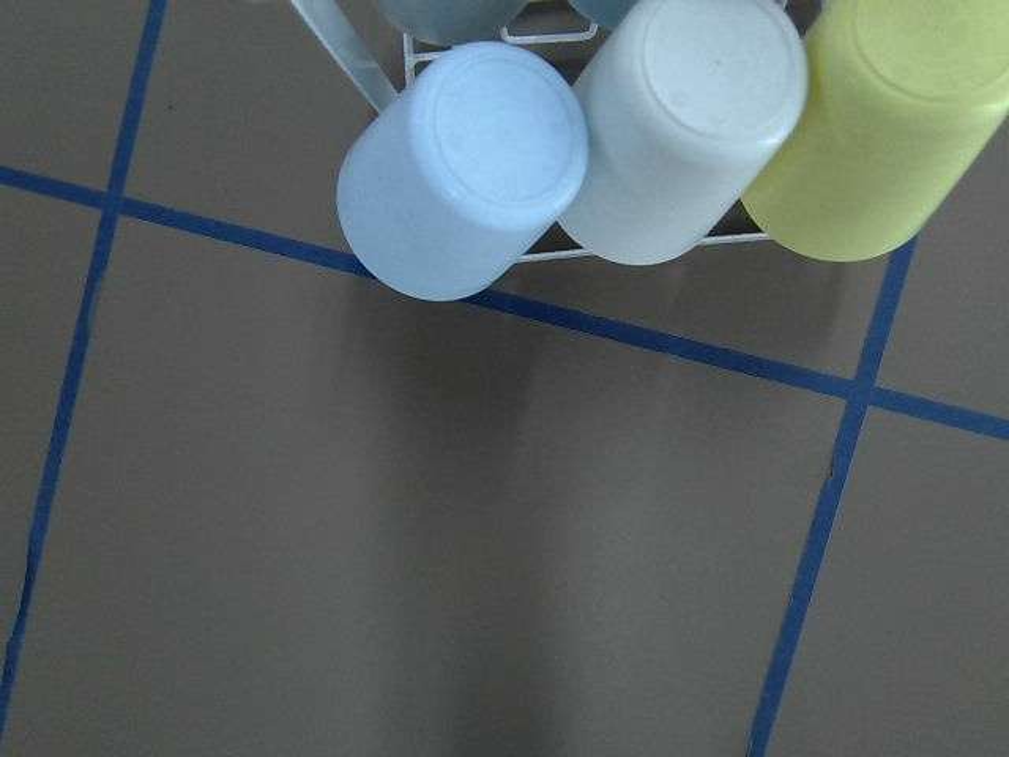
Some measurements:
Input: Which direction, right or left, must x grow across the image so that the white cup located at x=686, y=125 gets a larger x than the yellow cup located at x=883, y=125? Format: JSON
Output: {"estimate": "left"}
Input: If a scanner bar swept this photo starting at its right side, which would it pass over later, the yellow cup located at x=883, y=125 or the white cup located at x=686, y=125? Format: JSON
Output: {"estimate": "the white cup"}
